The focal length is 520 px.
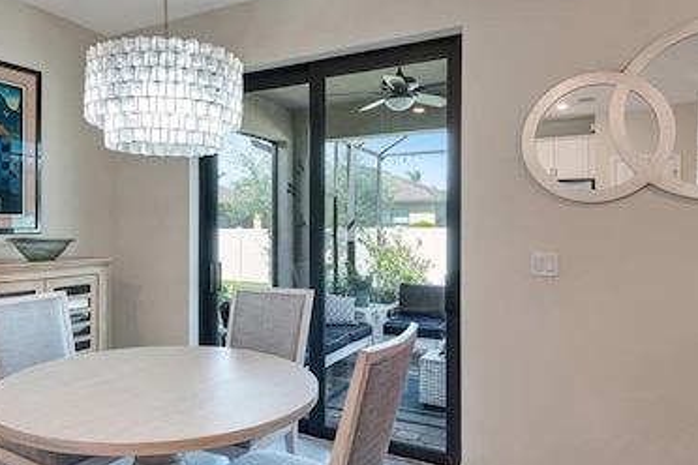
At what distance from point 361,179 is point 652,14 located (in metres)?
1.52

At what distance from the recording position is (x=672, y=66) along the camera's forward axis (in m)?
2.43

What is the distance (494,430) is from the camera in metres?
2.73

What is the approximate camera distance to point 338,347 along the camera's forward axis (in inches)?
129

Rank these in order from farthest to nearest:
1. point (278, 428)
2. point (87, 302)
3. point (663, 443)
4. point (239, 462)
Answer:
point (87, 302) → point (663, 443) → point (239, 462) → point (278, 428)

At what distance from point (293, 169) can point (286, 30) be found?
85cm

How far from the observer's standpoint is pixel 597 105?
252cm

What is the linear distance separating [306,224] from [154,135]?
1578mm

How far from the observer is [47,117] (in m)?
3.14

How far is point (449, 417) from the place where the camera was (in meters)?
2.93

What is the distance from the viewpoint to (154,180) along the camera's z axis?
352 centimetres

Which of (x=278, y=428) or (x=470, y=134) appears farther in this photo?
(x=470, y=134)

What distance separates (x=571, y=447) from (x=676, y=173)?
1.28 m

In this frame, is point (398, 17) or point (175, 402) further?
point (398, 17)

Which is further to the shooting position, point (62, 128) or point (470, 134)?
point (62, 128)

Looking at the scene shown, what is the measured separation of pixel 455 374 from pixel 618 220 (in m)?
1.08

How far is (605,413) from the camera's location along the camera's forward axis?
100 inches

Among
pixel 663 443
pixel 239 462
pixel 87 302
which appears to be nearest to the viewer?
pixel 239 462

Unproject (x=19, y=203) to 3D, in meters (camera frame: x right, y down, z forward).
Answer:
(-2.04, -0.18, 2.93)

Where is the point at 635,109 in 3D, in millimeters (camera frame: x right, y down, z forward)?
(1189, -530, 2470)

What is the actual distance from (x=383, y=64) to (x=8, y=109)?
2265mm

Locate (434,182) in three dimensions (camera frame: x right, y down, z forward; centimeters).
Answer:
(44, -28, 299)

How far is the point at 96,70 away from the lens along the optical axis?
178cm
